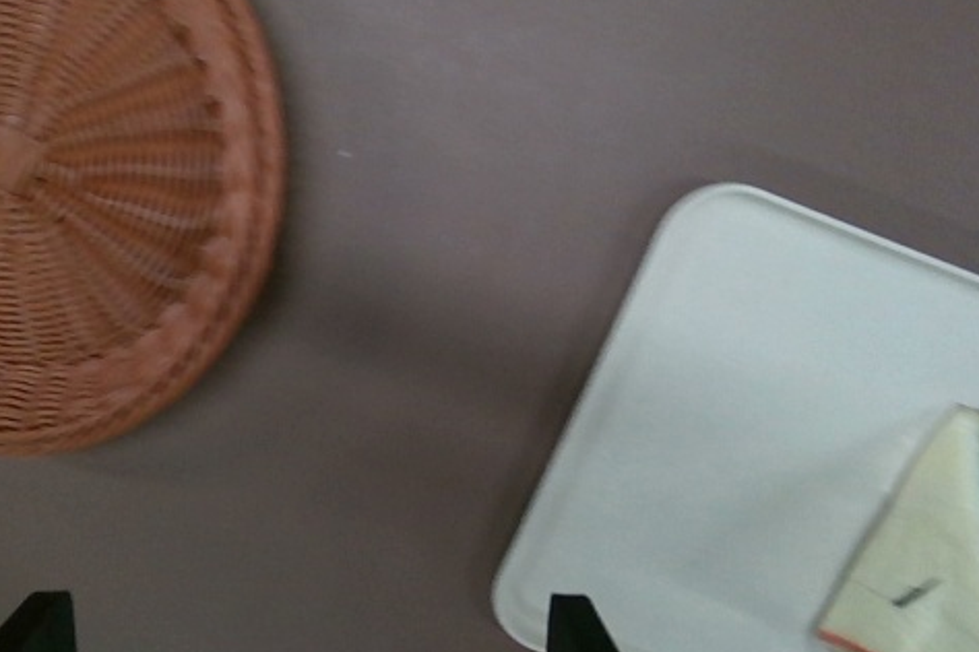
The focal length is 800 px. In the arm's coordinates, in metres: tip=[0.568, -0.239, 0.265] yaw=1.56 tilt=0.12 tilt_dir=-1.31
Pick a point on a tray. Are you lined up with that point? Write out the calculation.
Tray: at (744, 401)
Going straight down, the gripper lands at: (411, 348)
Error right in the image ≈ 0.168 m
Error up in the image ≈ -0.024 m
Image right, in the arm's axes = (cos(yaw), sin(yaw)) = (cos(1.56), sin(1.56)) = (0.011, 1.000)
Image up, in the arm's axes = (-sin(yaw), cos(yaw)) = (-1.000, 0.011)
Move = error right * image right + error up * image up = 0.168 * (0.011, 1.000) + (-0.024) * (-1.000, 0.011) = (0.026, 0.168) m
Goal = tip + move = (0.568, -0.239) + (0.026, 0.168) = (0.594, -0.071) m
Length of the move = sqrt(0.026^2 + 0.168^2) = 0.170 m
Lined up (within 0.02 m)? 0.170 >= 0.02, so no
